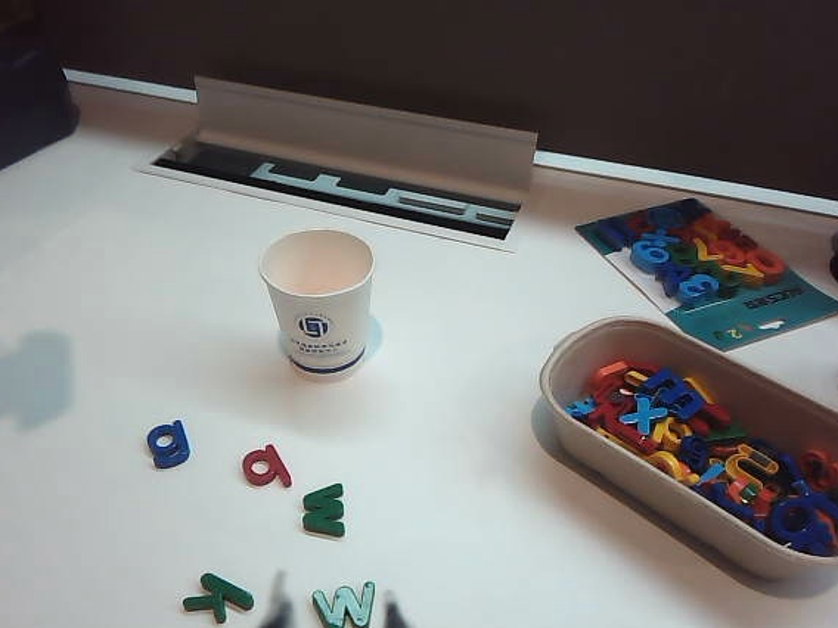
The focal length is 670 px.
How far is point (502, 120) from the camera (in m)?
0.650
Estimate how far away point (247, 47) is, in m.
0.699
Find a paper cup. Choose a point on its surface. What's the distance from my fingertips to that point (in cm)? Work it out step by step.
Where the fingertips would meet: at (333, 612), depth ≈ 9.6 cm
Paper cup: at (314, 271), depth ≈ 46.0 cm
Forward = object depth - fingertip depth = 46.0 - 9.6 = 36.4 cm
Right of the fingertips ≈ -4.7 cm
Down from the fingertips ≈ -9.2 cm
Total distance = √(forward² + right² + down²) = √(36.4² + (-4.7)² + (-9.2)²) = 37.8 cm
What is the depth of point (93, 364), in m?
0.476
